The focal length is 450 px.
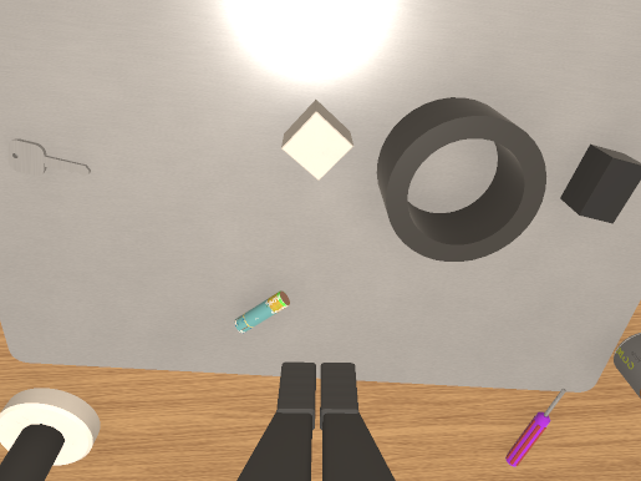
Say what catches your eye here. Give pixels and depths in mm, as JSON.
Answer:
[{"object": "screwdriver", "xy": [530, 434], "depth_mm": 471}, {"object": "battery", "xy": [262, 312], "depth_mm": 382}, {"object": "block", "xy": [316, 140], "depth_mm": 286}, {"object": "key", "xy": [37, 160], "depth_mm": 322}]

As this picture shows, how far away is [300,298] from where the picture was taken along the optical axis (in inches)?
15.45

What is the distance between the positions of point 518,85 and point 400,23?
0.093 m

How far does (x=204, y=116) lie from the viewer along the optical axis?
1.020ft

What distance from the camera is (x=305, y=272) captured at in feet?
1.242

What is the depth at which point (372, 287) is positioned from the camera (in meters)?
0.388

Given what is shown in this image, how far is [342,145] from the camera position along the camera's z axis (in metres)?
0.288

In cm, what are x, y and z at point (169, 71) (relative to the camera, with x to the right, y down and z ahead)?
(-10.0, -11.2, 29.5)

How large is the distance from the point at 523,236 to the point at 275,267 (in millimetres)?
203

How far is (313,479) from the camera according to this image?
0.522 meters

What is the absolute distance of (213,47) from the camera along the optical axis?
0.946ft

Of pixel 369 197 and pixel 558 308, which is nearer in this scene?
pixel 369 197

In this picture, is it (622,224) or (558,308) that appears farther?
(558,308)

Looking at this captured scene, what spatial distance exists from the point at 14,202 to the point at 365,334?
0.993 feet

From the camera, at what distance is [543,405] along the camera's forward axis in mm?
467

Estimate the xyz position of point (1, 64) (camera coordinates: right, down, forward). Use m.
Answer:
(-0.207, -0.115, 0.292)

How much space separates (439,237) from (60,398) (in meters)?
0.382
